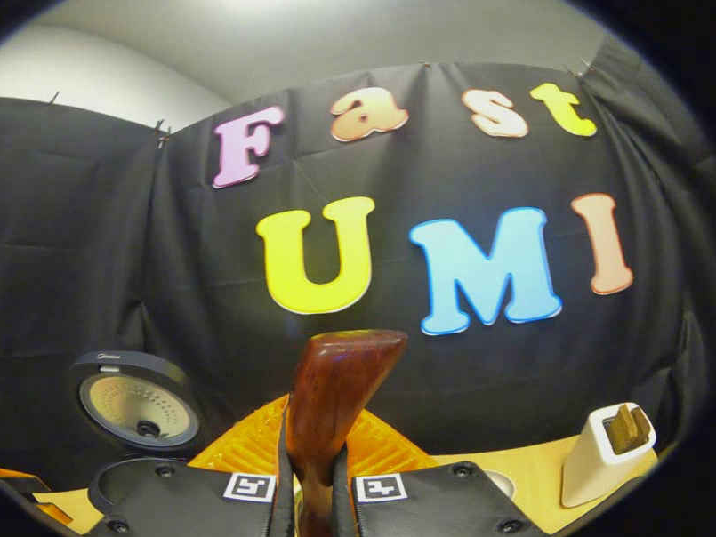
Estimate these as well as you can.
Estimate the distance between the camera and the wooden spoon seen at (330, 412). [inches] 2.8 inches
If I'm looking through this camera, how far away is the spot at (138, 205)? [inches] 33.1 inches
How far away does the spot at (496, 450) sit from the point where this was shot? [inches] 21.0 inches
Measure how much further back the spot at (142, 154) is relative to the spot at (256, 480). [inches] 33.3 inches
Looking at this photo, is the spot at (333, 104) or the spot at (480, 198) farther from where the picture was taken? the spot at (333, 104)
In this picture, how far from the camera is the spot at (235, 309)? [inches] 28.0 inches
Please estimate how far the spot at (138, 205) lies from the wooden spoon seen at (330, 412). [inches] 46.7 inches
